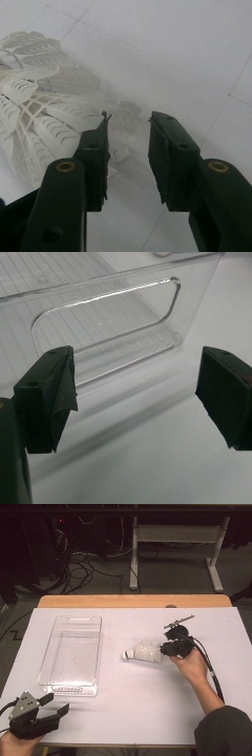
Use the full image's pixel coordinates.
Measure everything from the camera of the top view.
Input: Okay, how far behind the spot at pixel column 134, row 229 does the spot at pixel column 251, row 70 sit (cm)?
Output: approximately 3.0 centimetres
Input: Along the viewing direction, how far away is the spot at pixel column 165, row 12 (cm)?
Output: approximately 17.1 centimetres
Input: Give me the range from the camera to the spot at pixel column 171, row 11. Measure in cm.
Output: approximately 17.2 centimetres
